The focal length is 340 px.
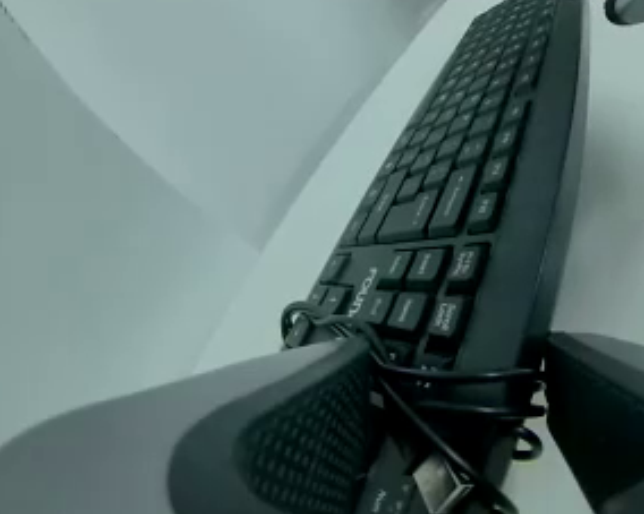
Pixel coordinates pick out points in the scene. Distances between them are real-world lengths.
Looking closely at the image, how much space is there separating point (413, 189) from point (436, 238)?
0.077ft

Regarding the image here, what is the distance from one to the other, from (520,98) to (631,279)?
4.44 inches

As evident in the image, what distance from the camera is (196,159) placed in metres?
0.437

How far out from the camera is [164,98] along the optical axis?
15.26 inches

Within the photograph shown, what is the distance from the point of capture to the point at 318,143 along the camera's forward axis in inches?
21.46

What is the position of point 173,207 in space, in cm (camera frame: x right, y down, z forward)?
(-10.3, -3.1, 24.4)

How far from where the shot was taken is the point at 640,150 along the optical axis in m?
0.146

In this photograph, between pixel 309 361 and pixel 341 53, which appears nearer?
pixel 309 361

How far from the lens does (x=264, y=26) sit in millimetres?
428

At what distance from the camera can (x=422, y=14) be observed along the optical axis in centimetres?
59.0

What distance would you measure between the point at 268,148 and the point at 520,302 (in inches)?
18.29

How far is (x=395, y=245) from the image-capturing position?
117 mm

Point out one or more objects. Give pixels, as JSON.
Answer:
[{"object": "coiled cable", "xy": [456, 397]}]

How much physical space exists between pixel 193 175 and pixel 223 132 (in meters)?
0.067

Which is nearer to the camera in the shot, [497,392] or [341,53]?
[497,392]

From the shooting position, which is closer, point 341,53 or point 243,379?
point 243,379

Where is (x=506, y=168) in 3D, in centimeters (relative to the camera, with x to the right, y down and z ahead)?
(5.7, -2.7, 9.4)

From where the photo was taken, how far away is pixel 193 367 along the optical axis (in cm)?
27.8
